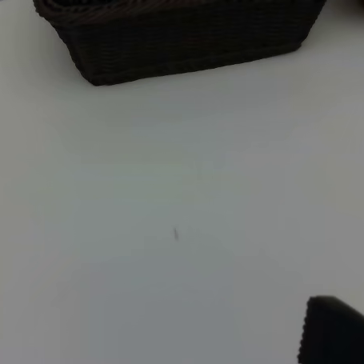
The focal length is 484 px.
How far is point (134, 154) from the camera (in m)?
0.455
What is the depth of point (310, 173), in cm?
43.4
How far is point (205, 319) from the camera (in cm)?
35.8
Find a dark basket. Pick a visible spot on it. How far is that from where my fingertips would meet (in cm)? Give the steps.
Where the fingertips would meet: at (150, 313), depth ≈ 12.4 cm
Dark basket: at (187, 41), depth ≈ 47.2 cm
Ahead = object depth − fingertip depth = 47.2 − 12.4 = 34.8 cm
Right of the fingertips ≈ 4.6 cm
Down from the fingertips ≈ -17.9 cm
Distance = √(ahead² + right² + down²) = √(34.8² + 4.6² + (-17.9)²) = 39.4 cm
